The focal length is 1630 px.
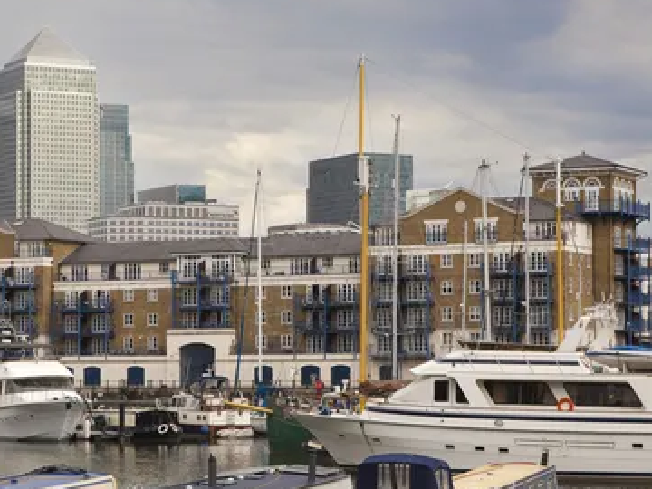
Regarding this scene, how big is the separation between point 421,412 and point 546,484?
23558 mm

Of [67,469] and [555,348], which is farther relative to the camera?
[555,348]

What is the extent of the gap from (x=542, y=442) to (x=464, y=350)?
4.80 meters

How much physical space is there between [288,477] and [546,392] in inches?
1143

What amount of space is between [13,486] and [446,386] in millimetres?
31031

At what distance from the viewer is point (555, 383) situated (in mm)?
63579

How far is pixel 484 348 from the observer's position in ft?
218

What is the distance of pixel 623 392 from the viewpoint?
63.5 metres

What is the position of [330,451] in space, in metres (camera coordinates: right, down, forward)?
(0.18, 8.49, 67.04)

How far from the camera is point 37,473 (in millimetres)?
38949

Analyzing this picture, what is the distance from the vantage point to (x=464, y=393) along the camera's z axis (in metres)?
63.9

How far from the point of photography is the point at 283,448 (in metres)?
75.9

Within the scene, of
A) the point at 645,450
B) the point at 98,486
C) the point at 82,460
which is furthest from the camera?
the point at 82,460

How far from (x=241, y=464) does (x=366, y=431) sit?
449 inches

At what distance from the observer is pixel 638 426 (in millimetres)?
62943

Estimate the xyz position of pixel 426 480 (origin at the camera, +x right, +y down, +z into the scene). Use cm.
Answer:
(170, 401, 2786)

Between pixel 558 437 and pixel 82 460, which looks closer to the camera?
pixel 558 437

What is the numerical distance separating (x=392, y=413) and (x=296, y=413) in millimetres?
4934

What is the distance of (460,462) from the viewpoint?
63571mm

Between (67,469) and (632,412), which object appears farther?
(632,412)

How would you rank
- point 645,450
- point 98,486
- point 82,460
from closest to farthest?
point 98,486 < point 645,450 < point 82,460

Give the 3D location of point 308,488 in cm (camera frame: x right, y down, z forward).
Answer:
(-37, 522, 3505)

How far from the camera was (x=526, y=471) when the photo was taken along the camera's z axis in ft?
134
